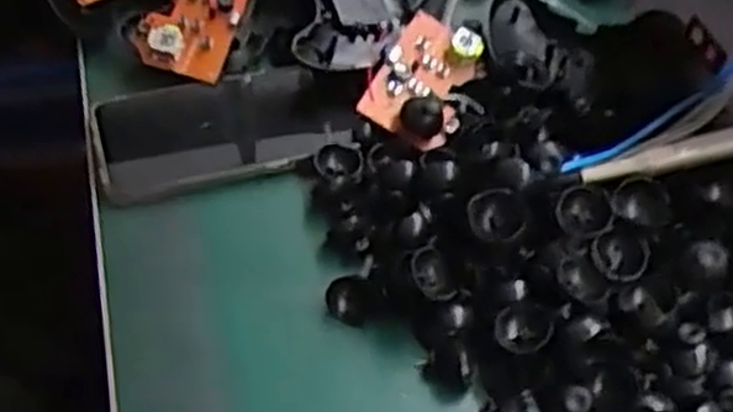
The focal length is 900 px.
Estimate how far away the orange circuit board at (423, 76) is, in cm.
55.2
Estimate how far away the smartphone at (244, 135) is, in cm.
54.1
